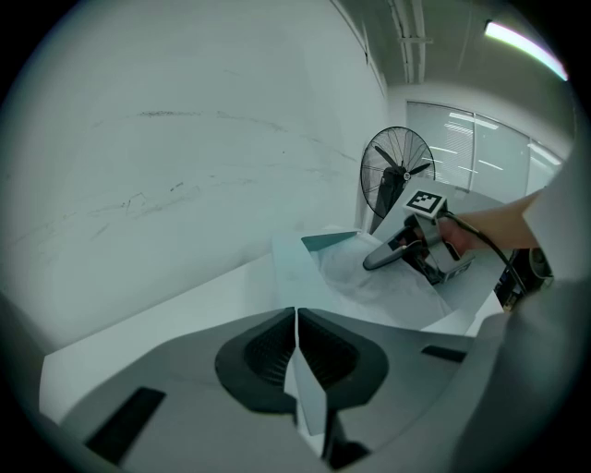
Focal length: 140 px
In the real scene, the spot at column 303, row 206 and the spot at column 223, row 134 are separated by 344 millimetres, point to point.
The distance between the lens and the spot at column 284, row 200 is 424 millimetres.
The distance between the lens and the spot at column 280, row 115 is 308 millimetres.
The spot at column 303, row 206 has a depth from the camera of 507 millimetres.
The range from the camera to the spot at column 329, row 160 is 555 millimetres.
Relative to the camera, the spot at column 223, row 134 sits at a depth of 229 millimetres.
